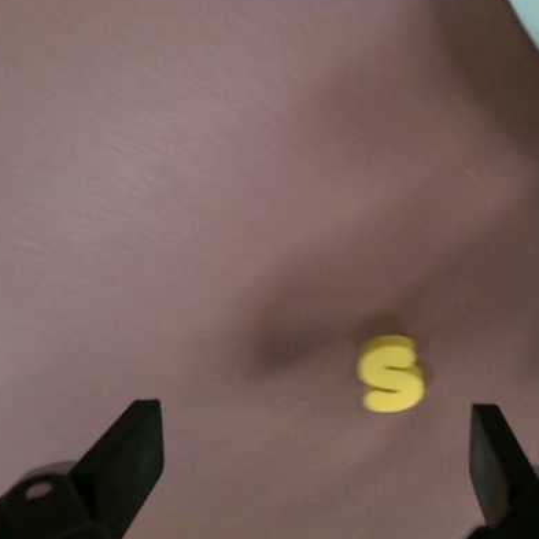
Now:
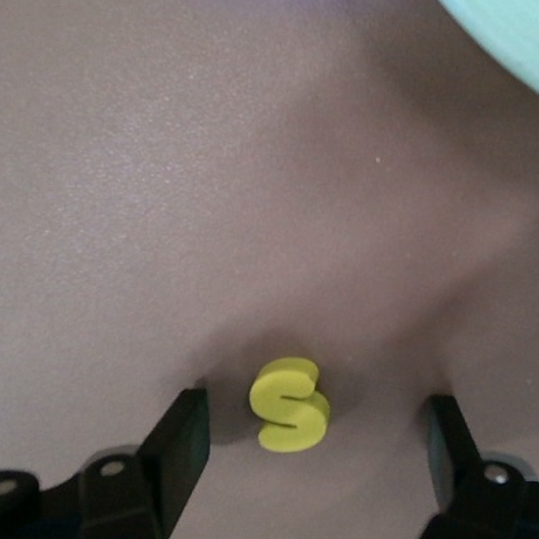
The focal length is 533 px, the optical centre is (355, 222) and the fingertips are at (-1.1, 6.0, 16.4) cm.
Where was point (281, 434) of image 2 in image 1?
[384, 397]
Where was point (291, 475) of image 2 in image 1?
[389, 433]
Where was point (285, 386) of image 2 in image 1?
[389, 358]
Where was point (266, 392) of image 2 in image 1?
[372, 364]
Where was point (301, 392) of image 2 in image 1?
[402, 363]
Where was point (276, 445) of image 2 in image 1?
[378, 406]
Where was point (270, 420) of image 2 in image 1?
[375, 386]
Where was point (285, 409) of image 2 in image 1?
[388, 377]
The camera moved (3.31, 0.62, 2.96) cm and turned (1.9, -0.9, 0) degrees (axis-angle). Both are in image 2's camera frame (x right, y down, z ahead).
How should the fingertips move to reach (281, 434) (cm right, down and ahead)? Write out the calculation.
Match in image 1: (384, 397)
Lens distortion: small
With the camera's turn undone = (384, 397) rotated by (-1.9, 0.9, 0) degrees = (393, 417)
Parallax in x = 393 - 281 = 112 px
Pixels from centre = 393 - 355 = 38 px
Depth = (focal length × move right - pixels from centre × move ahead) / parallax = (533 × 3.31 - 38 × 2.96) / 112 = (1764.23 - 112.48) / 112 = 1651.75 / 112 = 14.7 cm
Right of the camera = (x - centre x) × depth / focal length = (281 - 355) × 14.7 / 533 = -2.0 cm
Down from the camera = (y - centre y) × depth / focal length = (434 - 222) × 14.7 / 533 = 5.8 cm
Offset = (right, down, depth) - fingertips = (-2.0, 5.8, 14.7) - (-1.1, 6.0, 16.4) = (-0.9, -0.2, -1.7) cm
Would closing now pinch that exact spot? yes
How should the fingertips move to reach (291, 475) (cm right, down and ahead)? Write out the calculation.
Match in image 1: (389, 433)
Lens distortion: small
With the camera's turn undone = (389, 433) rotated by (-1.9, 0.9, 0) degrees = (398, 454)
Parallax in x = 398 - 291 = 107 px
Pixels from centre = 398 - 355 = 43 px
Depth = (focal length × move right - pixels from centre × move ahead) / parallax = (533 × 3.31 - 43 × 2.96) / 107 = (1764.23 - 127.28) / 107 = 1636.95 / 107 = 15.3 cm
Right of the camera = (x - centre x) × depth / focal length = (291 - 355) × 15.3 / 533 = -1.8 cm
Down from the camera = (y - centre y) × depth / focal length = (475 - 222) × 15.3 / 533 = 7.3 cm
Offset = (right, down, depth) - fingertips = (-1.8, 7.3, 15.3) - (-1.1, 6.0, 16.4) = (-0.7, 1.3, -1.1) cm
Would closing now pinch that exact spot? maybe
